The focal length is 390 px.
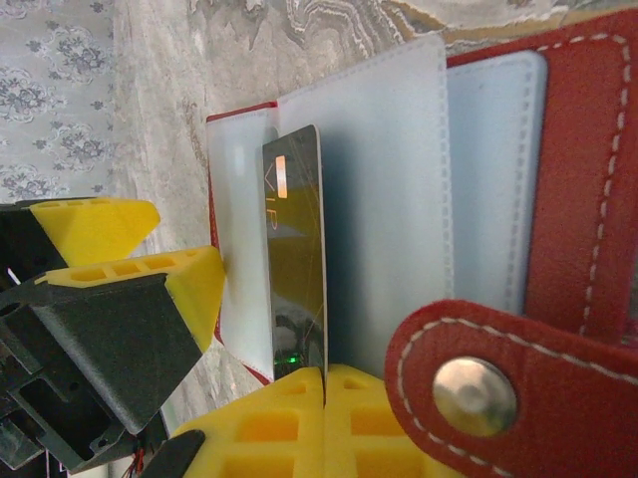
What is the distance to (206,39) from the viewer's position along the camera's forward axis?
19.4cm

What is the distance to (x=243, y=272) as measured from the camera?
0.148m

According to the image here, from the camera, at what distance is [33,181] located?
511 millimetres

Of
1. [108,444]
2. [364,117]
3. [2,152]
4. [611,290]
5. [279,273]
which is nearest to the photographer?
[611,290]

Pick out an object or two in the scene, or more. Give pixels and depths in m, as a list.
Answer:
- open card holder [588,179]: 0.054 m

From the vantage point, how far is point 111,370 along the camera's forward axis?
124 mm

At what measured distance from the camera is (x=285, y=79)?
132 millimetres

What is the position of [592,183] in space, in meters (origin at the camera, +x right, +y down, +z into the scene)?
(0.038, -0.008, 0.054)

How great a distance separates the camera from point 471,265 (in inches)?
2.76

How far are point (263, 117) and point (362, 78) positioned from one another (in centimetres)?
4.8

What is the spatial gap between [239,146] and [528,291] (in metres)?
0.107

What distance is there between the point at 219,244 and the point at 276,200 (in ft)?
0.244

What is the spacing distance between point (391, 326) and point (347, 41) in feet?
0.247

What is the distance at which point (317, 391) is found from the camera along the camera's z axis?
77mm

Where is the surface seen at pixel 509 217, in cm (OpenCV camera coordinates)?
(3.1, -0.4, 6.3)

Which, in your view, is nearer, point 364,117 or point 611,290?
point 611,290

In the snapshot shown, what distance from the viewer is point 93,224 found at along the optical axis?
0.219 metres

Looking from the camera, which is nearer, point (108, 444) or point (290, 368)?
point (290, 368)
